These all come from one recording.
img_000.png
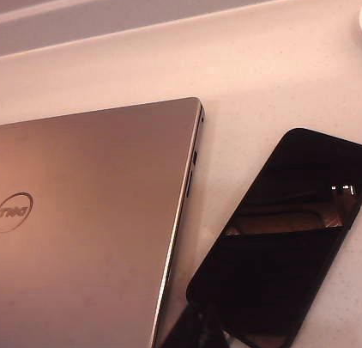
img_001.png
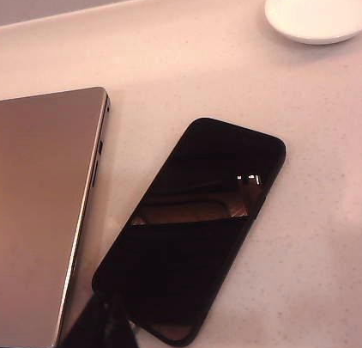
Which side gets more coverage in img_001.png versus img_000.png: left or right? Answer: Right
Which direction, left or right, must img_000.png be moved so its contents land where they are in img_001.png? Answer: Left
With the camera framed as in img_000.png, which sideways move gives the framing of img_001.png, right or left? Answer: Right
